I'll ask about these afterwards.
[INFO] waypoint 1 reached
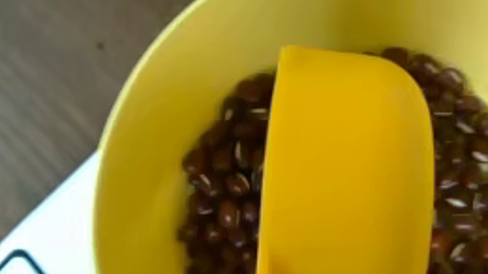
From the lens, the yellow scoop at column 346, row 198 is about 10.9 centimetres away.
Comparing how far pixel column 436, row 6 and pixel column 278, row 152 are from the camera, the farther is pixel column 436, row 6.
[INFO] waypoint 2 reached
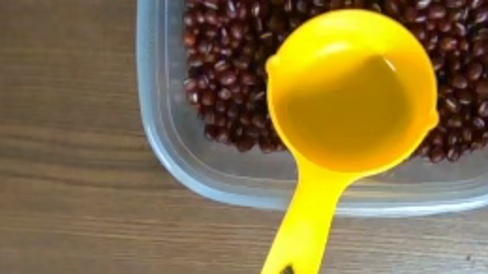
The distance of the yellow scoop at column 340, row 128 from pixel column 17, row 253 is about 19.7 centimetres.
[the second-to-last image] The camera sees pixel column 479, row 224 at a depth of 15.6 centimetres.
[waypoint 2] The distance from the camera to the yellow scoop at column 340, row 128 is 23.5 centimetres.
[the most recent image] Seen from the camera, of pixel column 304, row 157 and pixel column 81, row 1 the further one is pixel column 81, row 1.
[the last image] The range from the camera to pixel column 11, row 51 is 31.1 centimetres.
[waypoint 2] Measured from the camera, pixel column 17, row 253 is 33.1 centimetres away.
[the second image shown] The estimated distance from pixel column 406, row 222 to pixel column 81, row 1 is 19.8 centimetres.
